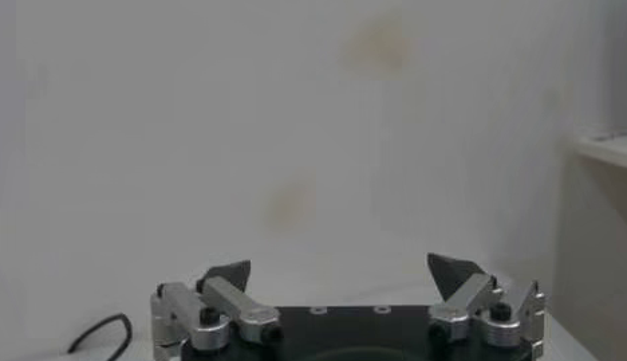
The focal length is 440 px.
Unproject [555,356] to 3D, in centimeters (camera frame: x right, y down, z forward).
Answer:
(23.4, 17.0, 42.7)

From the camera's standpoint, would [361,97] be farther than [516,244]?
No

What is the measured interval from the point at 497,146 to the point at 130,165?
46.7 cm

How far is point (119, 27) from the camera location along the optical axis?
510mm

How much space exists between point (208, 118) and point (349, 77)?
17.9 centimetres

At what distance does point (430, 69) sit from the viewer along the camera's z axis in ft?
1.782

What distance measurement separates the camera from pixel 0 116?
52.6 cm

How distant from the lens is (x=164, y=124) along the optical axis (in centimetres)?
53.7

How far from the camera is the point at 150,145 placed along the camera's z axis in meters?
0.542

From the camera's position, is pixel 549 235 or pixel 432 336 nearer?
pixel 432 336

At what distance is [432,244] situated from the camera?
59.3cm

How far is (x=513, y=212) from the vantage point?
0.591 m

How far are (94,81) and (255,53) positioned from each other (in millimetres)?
194

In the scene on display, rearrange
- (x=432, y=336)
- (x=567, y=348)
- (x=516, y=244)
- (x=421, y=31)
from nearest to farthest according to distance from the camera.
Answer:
(x=432, y=336)
(x=567, y=348)
(x=421, y=31)
(x=516, y=244)

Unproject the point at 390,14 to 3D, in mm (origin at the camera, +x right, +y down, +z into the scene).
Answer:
(93, -201, 526)

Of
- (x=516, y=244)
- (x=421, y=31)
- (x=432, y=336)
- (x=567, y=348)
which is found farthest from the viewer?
(x=516, y=244)

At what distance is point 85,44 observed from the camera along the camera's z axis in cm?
51.2

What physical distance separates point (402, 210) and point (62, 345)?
1.590 feet

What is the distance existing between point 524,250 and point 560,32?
28.9cm

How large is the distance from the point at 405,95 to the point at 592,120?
25.6 cm

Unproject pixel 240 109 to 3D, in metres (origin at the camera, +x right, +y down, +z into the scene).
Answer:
(-0.089, -0.087, 0.539)

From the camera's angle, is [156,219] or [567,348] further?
[156,219]

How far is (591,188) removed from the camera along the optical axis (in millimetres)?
590
